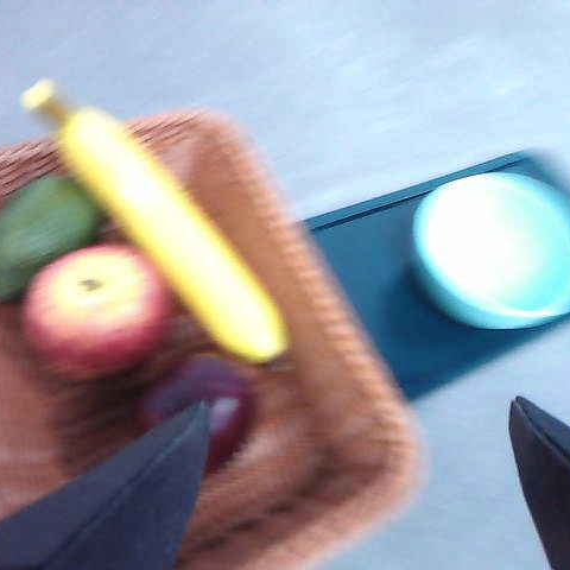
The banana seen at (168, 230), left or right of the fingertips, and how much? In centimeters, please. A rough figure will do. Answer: 12 centimeters left.
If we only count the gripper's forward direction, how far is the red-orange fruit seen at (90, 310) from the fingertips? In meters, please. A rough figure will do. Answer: 0.15 meters.
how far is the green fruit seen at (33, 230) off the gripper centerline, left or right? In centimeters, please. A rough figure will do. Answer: 19 centimeters left.
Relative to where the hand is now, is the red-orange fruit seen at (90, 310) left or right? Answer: Left.
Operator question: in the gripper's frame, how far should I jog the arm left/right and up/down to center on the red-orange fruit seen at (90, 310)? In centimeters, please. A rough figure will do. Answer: 14 centimeters left, 4 centimeters down.
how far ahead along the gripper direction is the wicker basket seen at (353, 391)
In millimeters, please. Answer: 157 millimeters.
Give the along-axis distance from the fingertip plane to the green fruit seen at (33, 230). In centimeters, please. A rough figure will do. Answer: 19 centimeters.
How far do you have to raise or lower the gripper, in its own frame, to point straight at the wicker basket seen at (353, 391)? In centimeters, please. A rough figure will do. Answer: 9 centimeters down.
